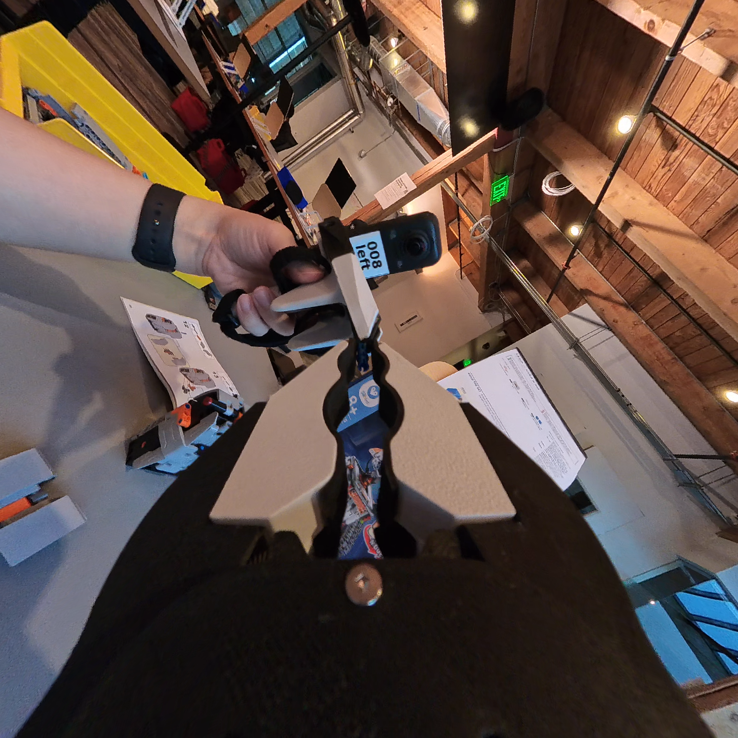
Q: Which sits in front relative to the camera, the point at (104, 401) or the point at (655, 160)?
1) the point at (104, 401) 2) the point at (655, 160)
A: 1)
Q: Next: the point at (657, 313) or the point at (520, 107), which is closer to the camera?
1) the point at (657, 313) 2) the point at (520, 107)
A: 2)
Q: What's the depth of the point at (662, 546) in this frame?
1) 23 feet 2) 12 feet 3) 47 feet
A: 2)
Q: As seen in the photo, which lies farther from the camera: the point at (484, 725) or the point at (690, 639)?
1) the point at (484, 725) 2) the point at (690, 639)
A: 2)
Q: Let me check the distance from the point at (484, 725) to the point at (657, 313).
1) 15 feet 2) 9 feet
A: 1)
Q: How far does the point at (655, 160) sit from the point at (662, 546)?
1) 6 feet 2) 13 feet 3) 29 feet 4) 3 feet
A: 2)
